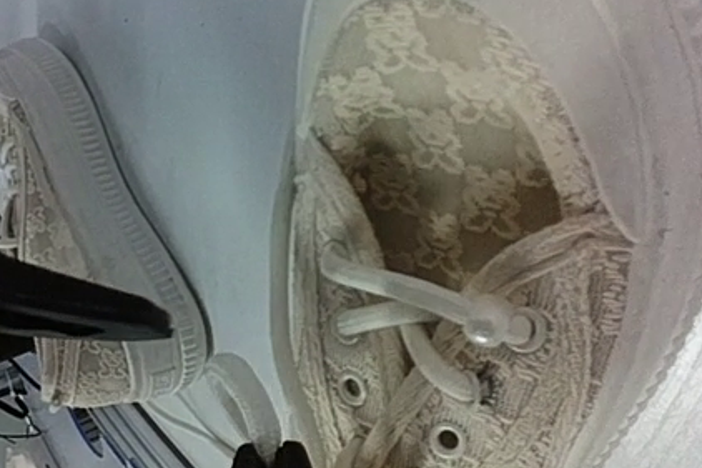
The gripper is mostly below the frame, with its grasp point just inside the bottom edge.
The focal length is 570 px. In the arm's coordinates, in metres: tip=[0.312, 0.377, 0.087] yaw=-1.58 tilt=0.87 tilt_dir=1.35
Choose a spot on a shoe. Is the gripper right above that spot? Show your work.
Shoe: pixel (506, 195)
Spot straight below the gripper: (407, 379)
Error right in the image ≈ 0.008 m
Error up in the image ≈ 0.039 m
Image right, in the arm's axes = (cos(yaw), sin(yaw)) = (cos(-1.58), sin(-1.58)) = (-0.009, -1.000)
Image up, in the arm's axes = (-sin(yaw), cos(yaw)) = (1.000, -0.009)
Move = error right · image right + error up · image up = 0.008 · (-0.009, -1.000) + 0.039 · (1.000, -0.009) = (0.039, -0.008) m
New position = tip + move = (0.312, 0.377) + (0.039, -0.008) = (0.351, 0.369) m
Distance to move = √(0.039² + (-0.008)²) = 0.040 m
Lined up (within 0.02 m)? 0.040 ≥ 0.02, so no
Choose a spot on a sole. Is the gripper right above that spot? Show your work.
Sole: pixel (32, 72)
Spot straight below the gripper: (407, 379)
Error right in the image ≈ -0.295 m
Error up in the image ≈ 0.039 m
Image right, in the arm's axes = (cos(yaw), sin(yaw)) = (cos(-1.58), sin(-1.58)) = (-0.009, -1.000)
Image up, in the arm's axes = (-sin(yaw), cos(yaw)) = (1.000, -0.009)
Move = error right · image right + error up · image up = -0.295 · (-0.009, -1.000) + 0.039 · (1.000, -0.009) = (0.042, 0.295) m
New position = tip + move = (0.312, 0.377) + (0.042, 0.295) = (0.354, 0.672) m
Distance to move = √(0.042² + 0.295²) = 0.298 m
Lined up (within 0.02 m)? 0.298 ≥ 0.02, so no
